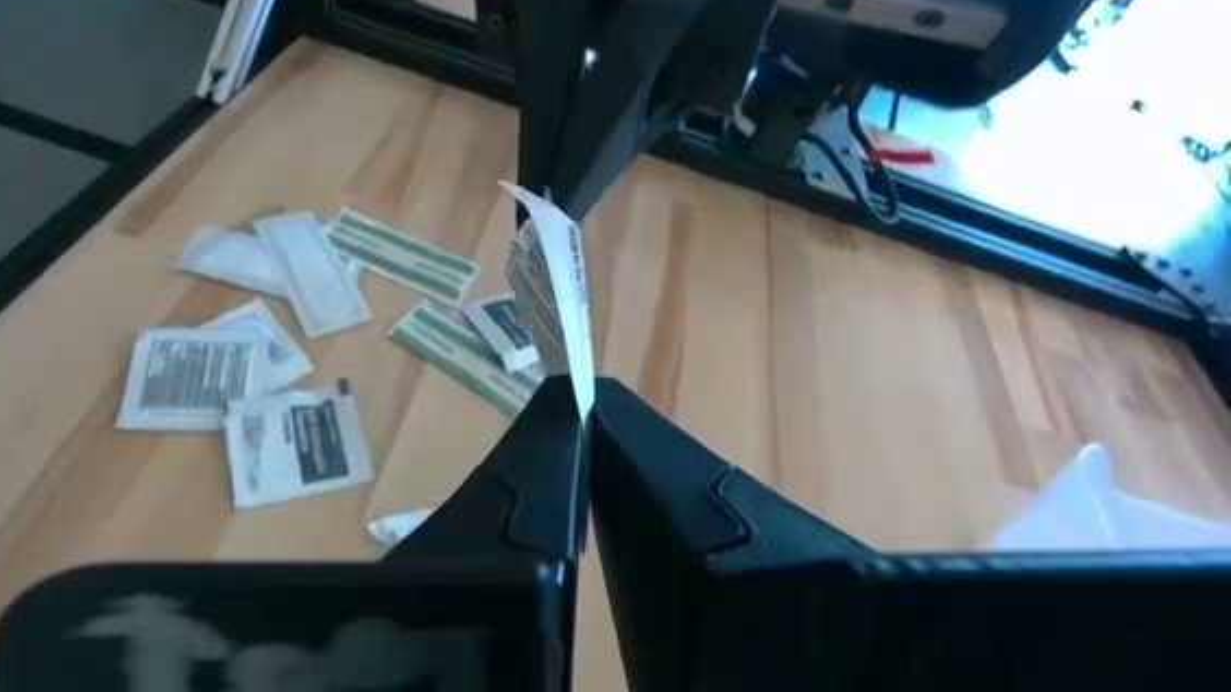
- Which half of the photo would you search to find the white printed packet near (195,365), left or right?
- Left.
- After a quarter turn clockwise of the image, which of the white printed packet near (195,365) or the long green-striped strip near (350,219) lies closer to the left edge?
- The white printed packet.
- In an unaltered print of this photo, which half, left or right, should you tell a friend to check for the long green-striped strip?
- Left.
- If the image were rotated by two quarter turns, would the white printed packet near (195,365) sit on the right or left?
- Right.
